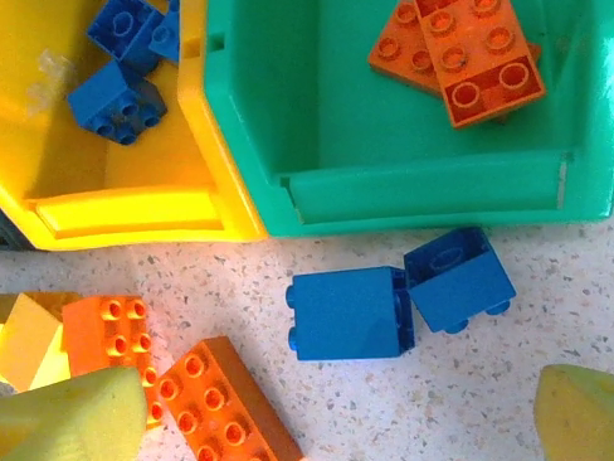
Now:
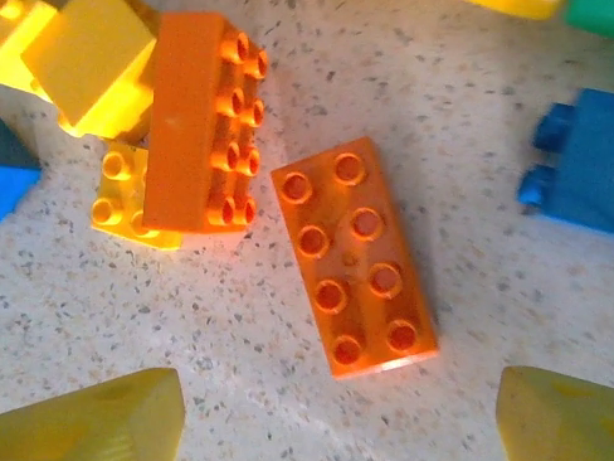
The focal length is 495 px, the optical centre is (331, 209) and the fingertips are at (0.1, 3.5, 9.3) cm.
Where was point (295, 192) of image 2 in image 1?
[167, 392]
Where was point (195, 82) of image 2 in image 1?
[89, 342]
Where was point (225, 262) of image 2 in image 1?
[156, 453]
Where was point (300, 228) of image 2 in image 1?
[177, 416]
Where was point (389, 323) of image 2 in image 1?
out of view
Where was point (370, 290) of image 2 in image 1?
[229, 444]
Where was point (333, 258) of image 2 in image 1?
[202, 429]
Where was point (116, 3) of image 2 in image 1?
[35, 309]
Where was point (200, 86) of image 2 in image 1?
[93, 344]
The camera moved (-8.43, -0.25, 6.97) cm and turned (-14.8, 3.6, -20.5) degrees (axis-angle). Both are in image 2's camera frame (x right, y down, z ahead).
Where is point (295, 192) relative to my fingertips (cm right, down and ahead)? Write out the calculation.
In image 1: (167, 392)
Lens distortion: small
Corrected for the turn = (167, 392) rotated by (14.8, -3.6, 20.5) degrees = (109, 190)
Shift in x = 109 - 295 = -186 px
Pixels from centre = 109 - 331 = -222 px
Depth = (focal length * move right - pixels from centre * move ahead) / shift = (495 * (-8.43) - (-222) * 6.97) / (-186) = (-4172.85 - (-1547.34)) / (-186) = -2625.51 / (-186) = 14.1 cm
Right of the camera = (x - centre x) * depth / focal length = (295 - 331) * 14.1 / 495 = -1.0 cm
Down from the camera = (y - centre y) * depth / focal length = (192 - 209) * 14.1 / 495 = -0.5 cm
Offset = (right, down, depth) - fingertips = (-1.0, -0.5, 14.1) - (0.1, 3.5, 9.3) = (-1.1, -4.0, 4.8) cm
If I closed now, would that point be between the fingertips? no
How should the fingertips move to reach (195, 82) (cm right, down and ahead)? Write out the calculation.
In image 1: (89, 342)
Lens distortion: small
Corrected for the turn = (89, 342) rotated by (14.8, -3.6, 20.5) degrees = (44, 116)
Shift in x = 44 - 195 = -151 px
Pixels from centre = 44 - 331 = -287 px
Depth = (focal length * move right - pixels from centre * move ahead) / shift = (495 * (-8.43) - (-287) * 6.97) / (-151) = (-4172.85 - (-2000.39)) / (-151) = -2172.46 / (-151) = 14.4 cm
Right of the camera = (x - centre x) * depth / focal length = (195 - 331) * 14.4 / 495 = -4.0 cm
Down from the camera = (y - centre y) * depth / focal length = (82 - 209) * 14.4 / 495 = -3.7 cm
Offset = (right, down, depth) - fingertips = (-4.0, -3.7, 14.4) - (0.1, 3.5, 9.3) = (-4.1, -7.2, 5.1) cm
If I closed now, would that point be between the fingertips? no
